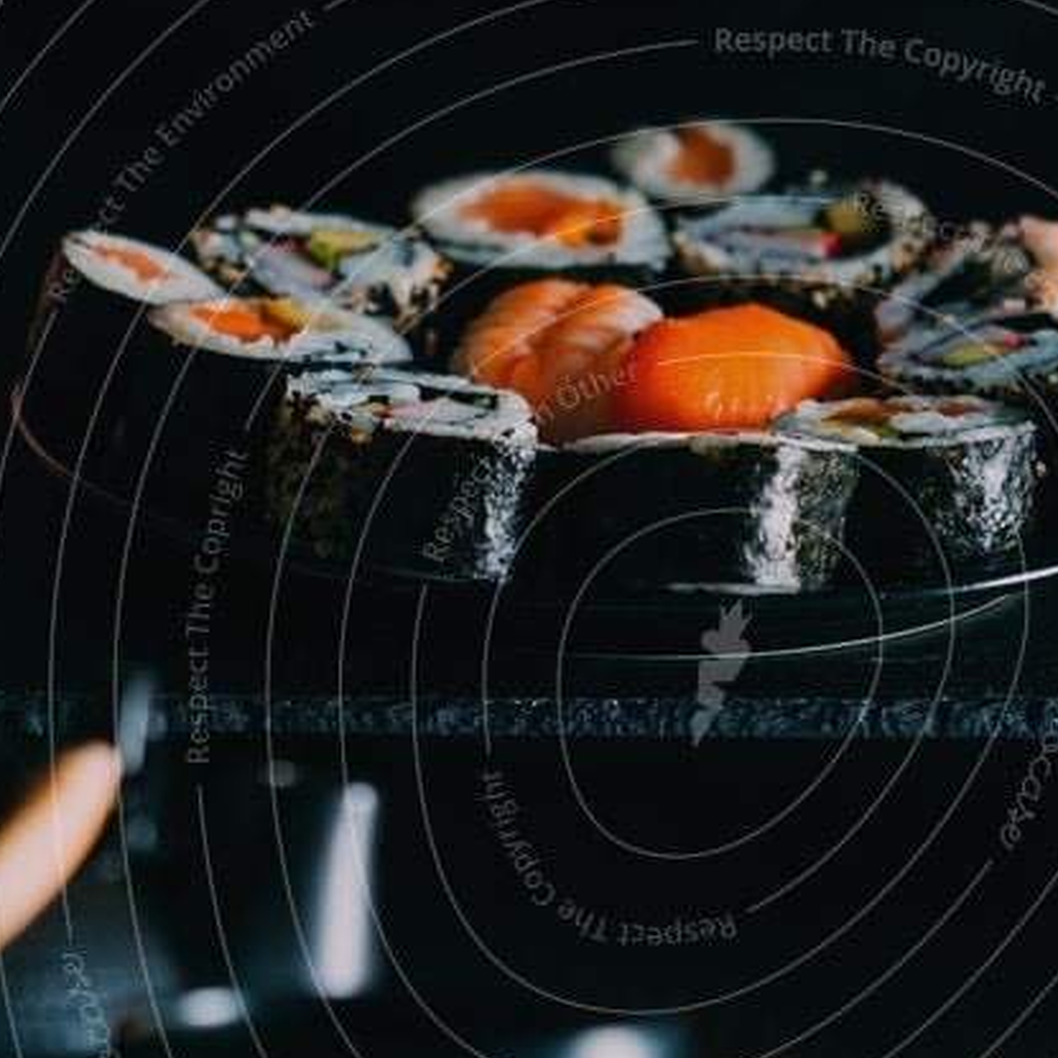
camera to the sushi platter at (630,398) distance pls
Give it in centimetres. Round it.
61 cm
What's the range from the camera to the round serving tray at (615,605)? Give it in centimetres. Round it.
56 cm
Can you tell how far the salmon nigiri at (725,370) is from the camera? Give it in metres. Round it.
0.62 m
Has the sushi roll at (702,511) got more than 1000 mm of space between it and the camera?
no
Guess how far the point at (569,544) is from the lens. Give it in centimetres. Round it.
57 cm
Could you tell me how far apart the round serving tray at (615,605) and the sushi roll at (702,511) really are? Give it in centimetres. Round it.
2 cm
